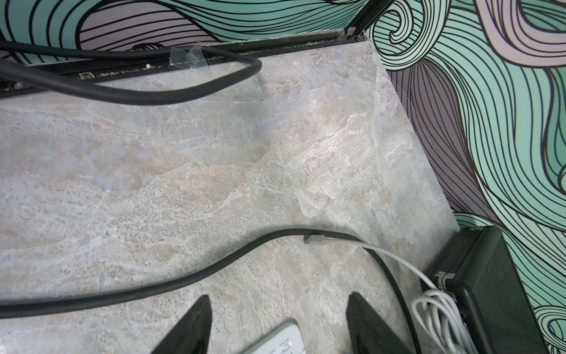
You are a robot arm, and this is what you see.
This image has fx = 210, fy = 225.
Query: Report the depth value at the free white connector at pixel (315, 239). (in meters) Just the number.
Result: 0.249
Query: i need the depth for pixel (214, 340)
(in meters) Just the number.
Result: 0.173
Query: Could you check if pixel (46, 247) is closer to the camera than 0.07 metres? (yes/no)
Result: No.
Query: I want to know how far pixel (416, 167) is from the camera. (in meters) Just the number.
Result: 0.409
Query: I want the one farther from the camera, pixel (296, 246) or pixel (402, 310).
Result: pixel (402, 310)
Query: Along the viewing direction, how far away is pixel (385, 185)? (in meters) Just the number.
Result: 0.345
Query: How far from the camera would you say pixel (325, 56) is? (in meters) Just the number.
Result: 0.342
